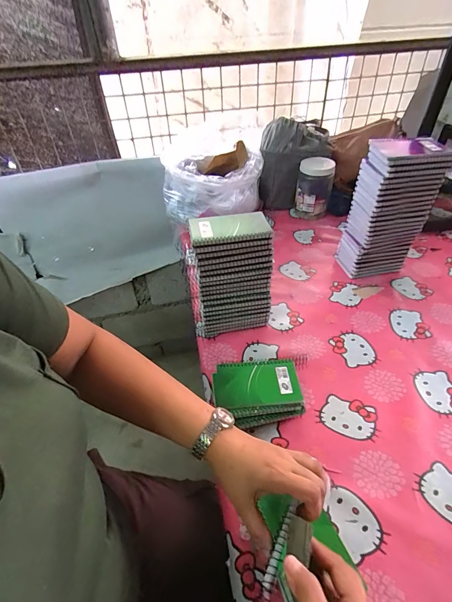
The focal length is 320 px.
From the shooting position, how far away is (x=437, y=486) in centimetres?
43.8

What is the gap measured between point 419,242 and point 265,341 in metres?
0.545

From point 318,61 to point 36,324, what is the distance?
1040 millimetres

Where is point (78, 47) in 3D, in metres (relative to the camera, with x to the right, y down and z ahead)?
(-0.429, -0.739, 0.936)

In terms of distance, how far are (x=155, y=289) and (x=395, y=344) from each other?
87.4 centimetres

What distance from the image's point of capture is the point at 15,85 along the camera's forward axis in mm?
859

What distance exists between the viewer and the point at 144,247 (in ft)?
3.729

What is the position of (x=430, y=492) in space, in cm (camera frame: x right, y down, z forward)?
(27.7, 25.9, 43.3)

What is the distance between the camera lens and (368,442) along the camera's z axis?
485 mm

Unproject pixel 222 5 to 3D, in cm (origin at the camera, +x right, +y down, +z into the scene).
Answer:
(-1.6, -132.6, 143.6)

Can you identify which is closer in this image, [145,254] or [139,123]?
[139,123]

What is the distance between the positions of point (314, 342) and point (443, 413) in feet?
0.761

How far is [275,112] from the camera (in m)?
1.000

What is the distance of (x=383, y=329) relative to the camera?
649 millimetres

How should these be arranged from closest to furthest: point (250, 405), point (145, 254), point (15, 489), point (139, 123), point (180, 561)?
point (15, 489) → point (180, 561) → point (250, 405) → point (139, 123) → point (145, 254)

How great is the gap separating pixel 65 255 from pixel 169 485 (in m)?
0.868

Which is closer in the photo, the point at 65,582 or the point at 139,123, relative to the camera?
the point at 65,582

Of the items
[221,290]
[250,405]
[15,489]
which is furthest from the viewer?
[221,290]

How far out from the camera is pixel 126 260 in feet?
3.748

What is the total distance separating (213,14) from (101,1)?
103.6cm

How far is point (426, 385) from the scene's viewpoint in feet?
1.806

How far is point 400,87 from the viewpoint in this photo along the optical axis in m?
1.036
